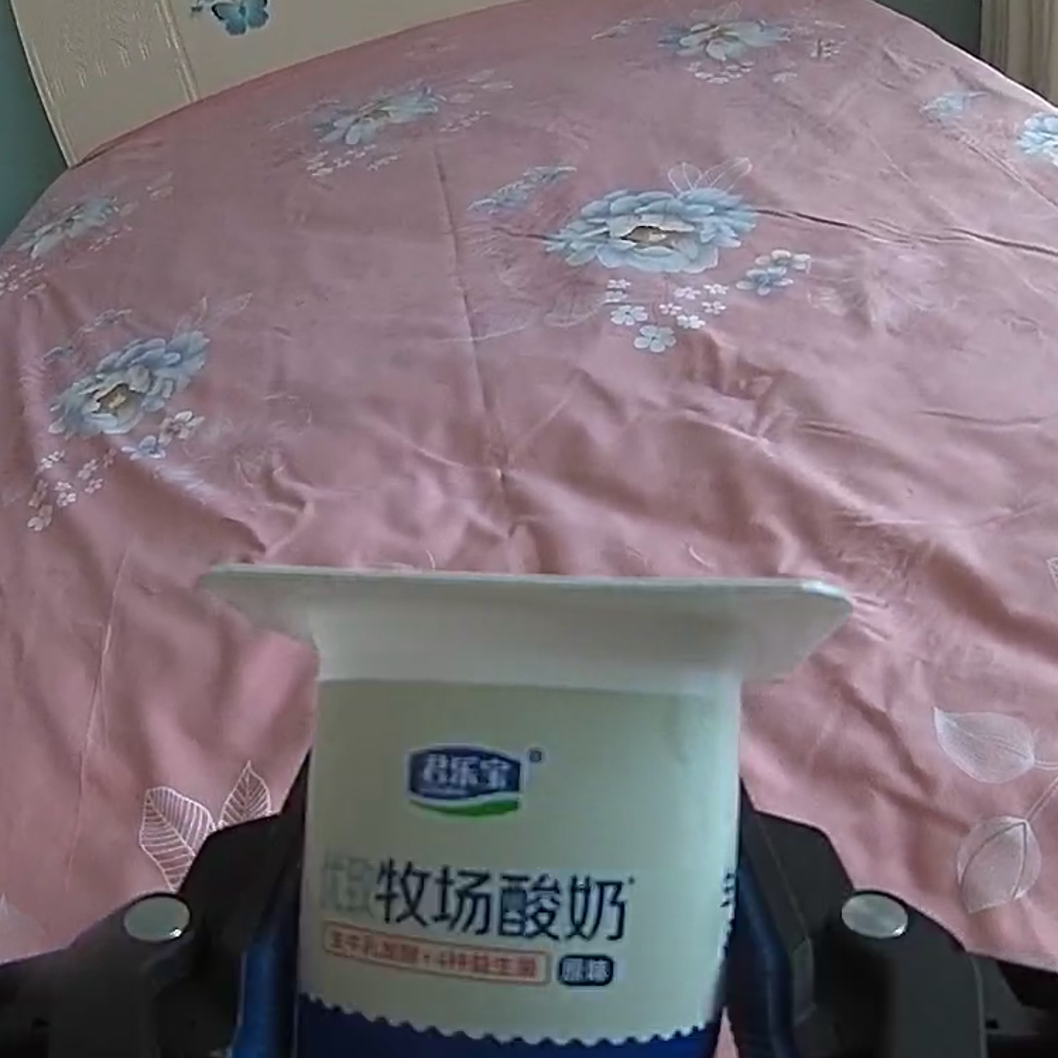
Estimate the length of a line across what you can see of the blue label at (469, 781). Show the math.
Physical size ≈ 1.0 cm
Opposite edges: (407, 776), (520, 786)
Apparent size = √((520 − 407)² + (786 − 776)²) = 113 px
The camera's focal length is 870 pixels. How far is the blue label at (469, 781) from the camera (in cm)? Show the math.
Distance from the camera = focal length × physical size / apparent size = 870 × 1.0 / 113 = 7.7 cm
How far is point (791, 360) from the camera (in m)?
0.680
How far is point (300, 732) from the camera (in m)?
0.539
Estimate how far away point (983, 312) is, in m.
0.681
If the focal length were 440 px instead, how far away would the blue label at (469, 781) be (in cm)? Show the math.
Distance from the camera = focal length × physical size / apparent size = 440 × 1.0 / 113 = 3.9 cm
